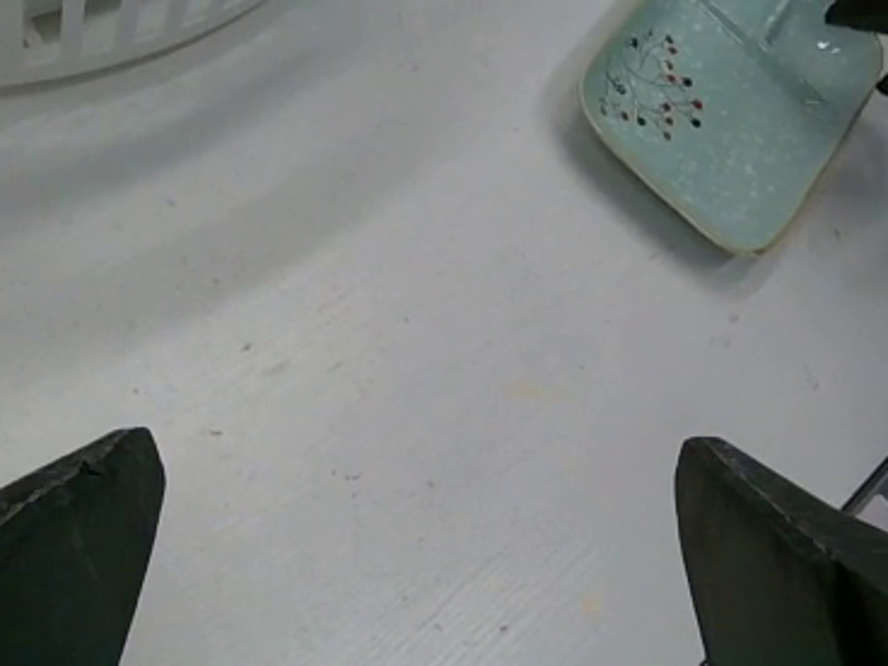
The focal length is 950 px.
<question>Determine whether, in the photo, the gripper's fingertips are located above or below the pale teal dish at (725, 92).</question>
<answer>below</answer>
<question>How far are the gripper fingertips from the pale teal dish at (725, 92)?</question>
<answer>~0.433 metres</answer>
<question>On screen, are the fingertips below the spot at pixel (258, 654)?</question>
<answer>no</answer>
